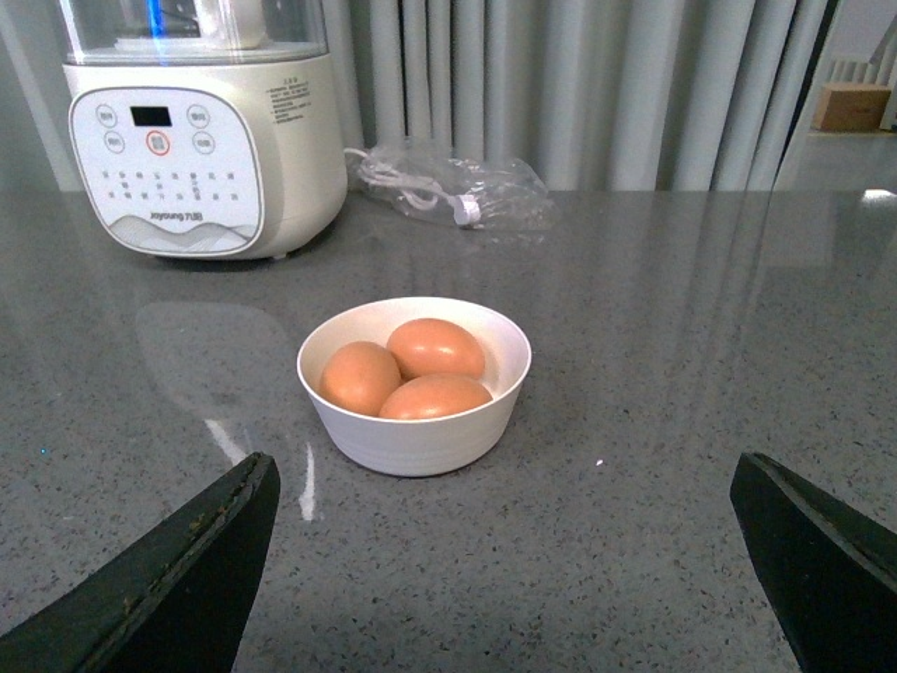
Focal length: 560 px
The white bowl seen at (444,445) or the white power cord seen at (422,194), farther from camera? The white power cord.
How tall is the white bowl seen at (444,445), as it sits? 4.7 cm.
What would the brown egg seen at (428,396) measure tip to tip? 4.8 cm.
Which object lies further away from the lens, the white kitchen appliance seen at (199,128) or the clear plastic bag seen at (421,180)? The clear plastic bag.
